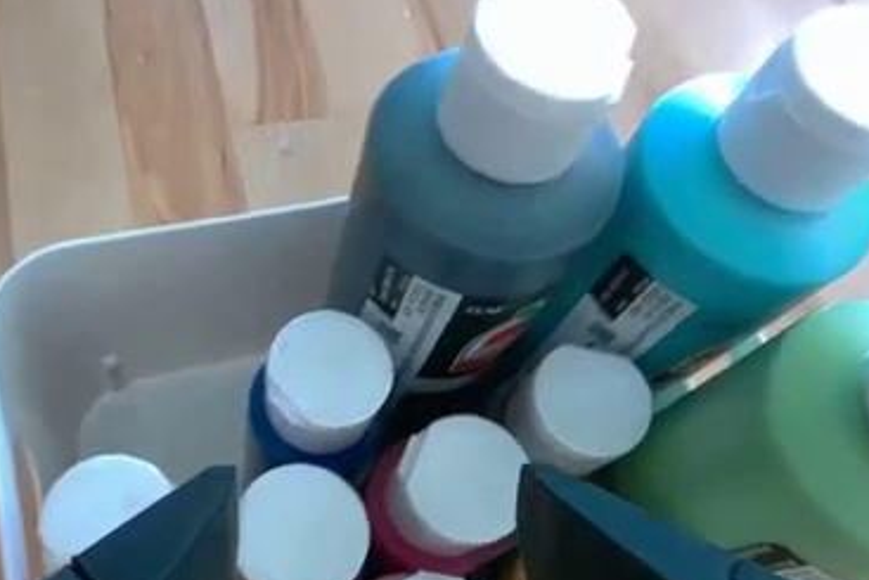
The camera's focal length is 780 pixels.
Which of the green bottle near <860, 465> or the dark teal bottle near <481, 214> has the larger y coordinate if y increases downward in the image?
The green bottle.
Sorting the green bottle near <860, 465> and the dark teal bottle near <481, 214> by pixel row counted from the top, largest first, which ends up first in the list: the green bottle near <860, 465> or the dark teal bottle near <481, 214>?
The green bottle.
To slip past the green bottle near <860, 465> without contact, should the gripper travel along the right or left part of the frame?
Left.
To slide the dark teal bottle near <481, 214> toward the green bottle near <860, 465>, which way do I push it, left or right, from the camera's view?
Right.
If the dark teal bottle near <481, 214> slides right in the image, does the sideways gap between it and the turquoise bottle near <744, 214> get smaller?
Yes.
